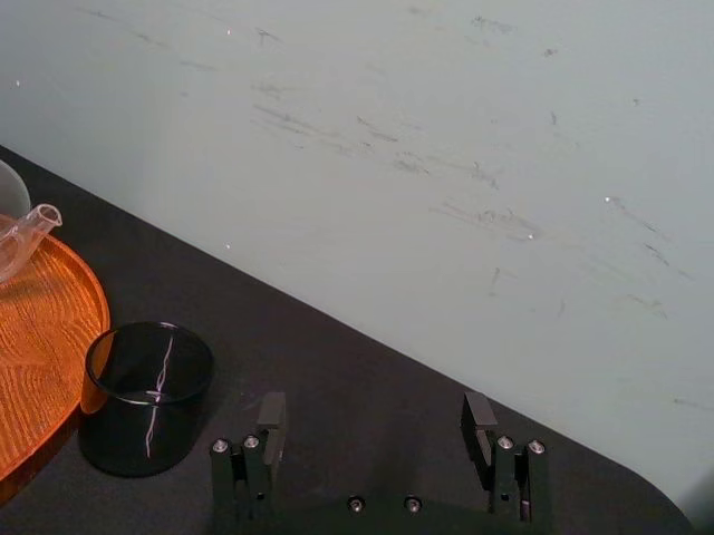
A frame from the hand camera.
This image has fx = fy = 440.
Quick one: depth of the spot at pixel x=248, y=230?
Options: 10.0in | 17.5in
17.5in
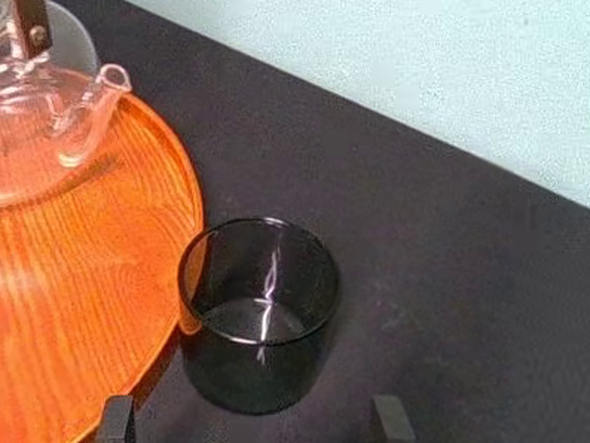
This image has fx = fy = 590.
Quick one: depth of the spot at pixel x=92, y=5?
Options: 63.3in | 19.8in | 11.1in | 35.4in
19.8in
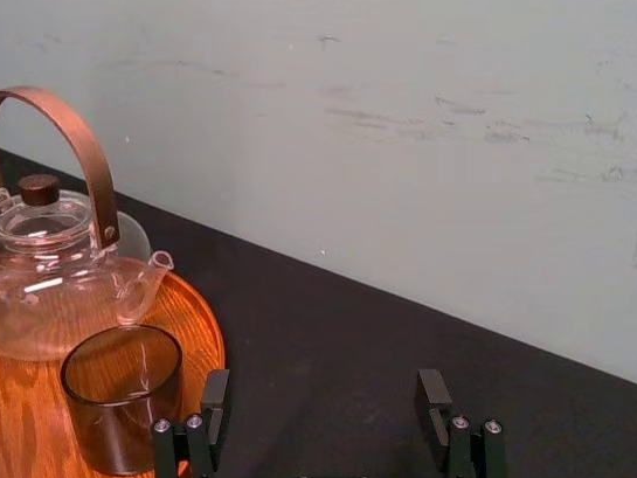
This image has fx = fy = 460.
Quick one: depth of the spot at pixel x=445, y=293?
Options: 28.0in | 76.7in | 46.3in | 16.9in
16.9in
